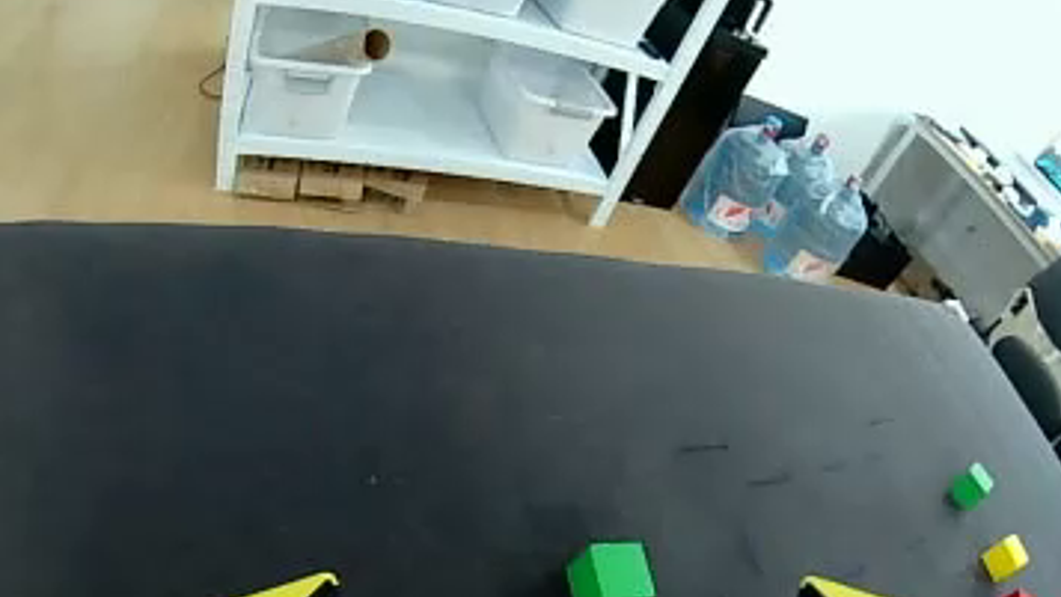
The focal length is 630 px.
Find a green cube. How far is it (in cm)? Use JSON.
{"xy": [613, 583], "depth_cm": 28.4}
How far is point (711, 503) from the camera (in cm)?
38.0
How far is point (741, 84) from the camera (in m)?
1.78
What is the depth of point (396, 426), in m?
0.33
